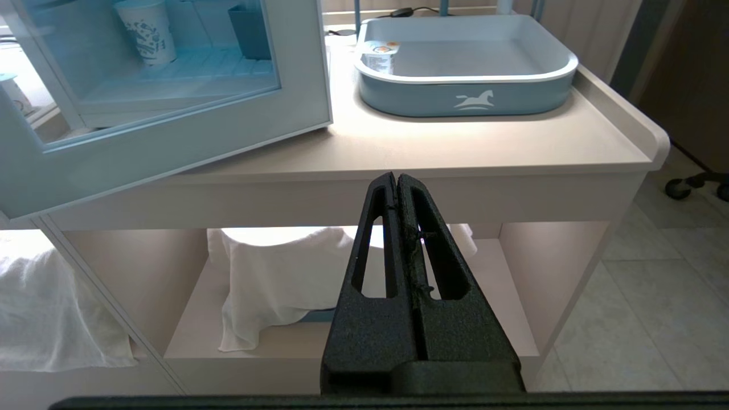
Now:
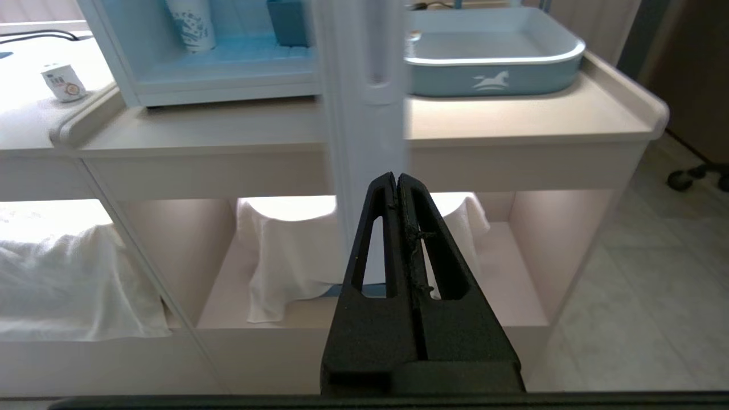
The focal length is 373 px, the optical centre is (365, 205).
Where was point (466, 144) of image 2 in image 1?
[445, 175]
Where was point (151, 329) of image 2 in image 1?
[115, 359]
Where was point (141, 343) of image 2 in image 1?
[106, 373]
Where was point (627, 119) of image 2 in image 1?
[626, 147]
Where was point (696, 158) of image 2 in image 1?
[696, 166]
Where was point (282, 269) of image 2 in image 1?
[255, 296]
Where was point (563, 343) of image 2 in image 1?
[557, 363]
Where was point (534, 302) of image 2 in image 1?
[525, 328]
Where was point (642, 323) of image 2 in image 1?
[638, 341]
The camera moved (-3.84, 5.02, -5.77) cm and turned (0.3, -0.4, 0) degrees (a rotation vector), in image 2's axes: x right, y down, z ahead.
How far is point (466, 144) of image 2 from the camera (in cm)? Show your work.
In image 1: (445, 175)
Lens distortion: small
Without the rotation = (445, 175) rotated by (-0.3, 0.4, 0) degrees = (448, 177)
Parallax in y = 177 − 144 = 33 px
Pixels from centre = 177 − 205 = -28 px
Depth = (focal length × move down − pixels from centre × move ahead) / parallax = (373 × 5.02 − (-28) × (-5.77)) / 33 = (1872.46 − 161.56) / 33 = 1710.9 / 33 = 51.8 cm
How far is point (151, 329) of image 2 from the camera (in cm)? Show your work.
In image 1: (115, 359)
Lens distortion: small
Without the rotation = (115, 359) rotated by (-0.3, 0.4, 0) degrees = (118, 361)
Parallax in x = 118 − 151 = -33 px
Pixels from centre = 118 − 365 = -247 px
Depth = (focal length × move right − pixels from centre × move ahead) / parallax = (373 × (-3.84) − (-247) × (-5.77)) / (-33) = (-1432.32 − 1425.19) / (-33) = -2857.51 / (-33) = 86.6 cm
